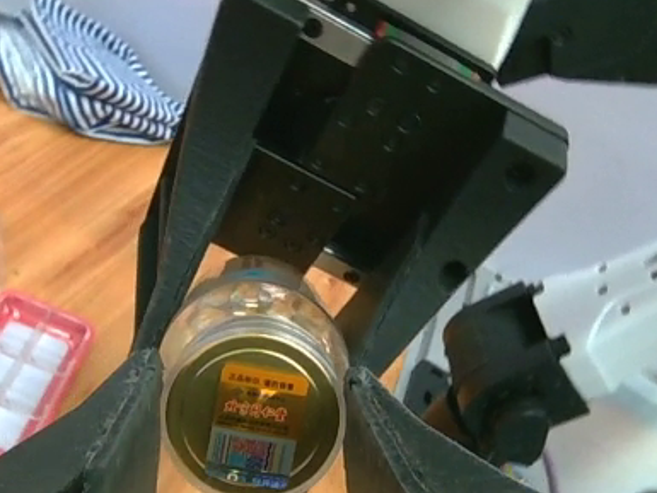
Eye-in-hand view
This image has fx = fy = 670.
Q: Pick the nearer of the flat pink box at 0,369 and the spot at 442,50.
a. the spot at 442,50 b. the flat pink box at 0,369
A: a
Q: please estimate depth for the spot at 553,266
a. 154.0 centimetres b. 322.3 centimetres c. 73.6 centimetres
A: c
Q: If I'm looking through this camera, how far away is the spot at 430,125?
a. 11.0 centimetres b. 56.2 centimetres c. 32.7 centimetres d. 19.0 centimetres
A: d
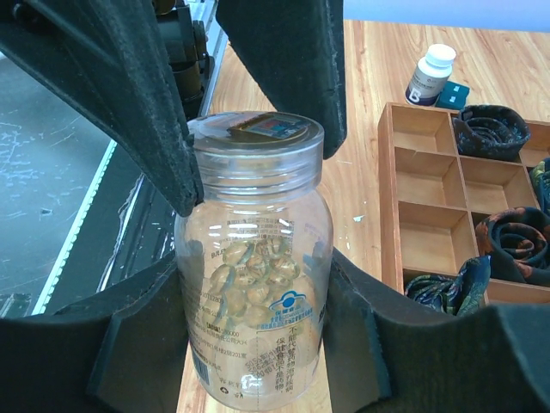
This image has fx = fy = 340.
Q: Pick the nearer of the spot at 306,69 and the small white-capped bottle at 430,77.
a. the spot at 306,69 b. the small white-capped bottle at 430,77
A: a
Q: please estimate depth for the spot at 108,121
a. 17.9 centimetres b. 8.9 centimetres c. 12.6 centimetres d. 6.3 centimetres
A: b
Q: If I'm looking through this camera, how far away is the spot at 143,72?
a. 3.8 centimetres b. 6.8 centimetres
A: b
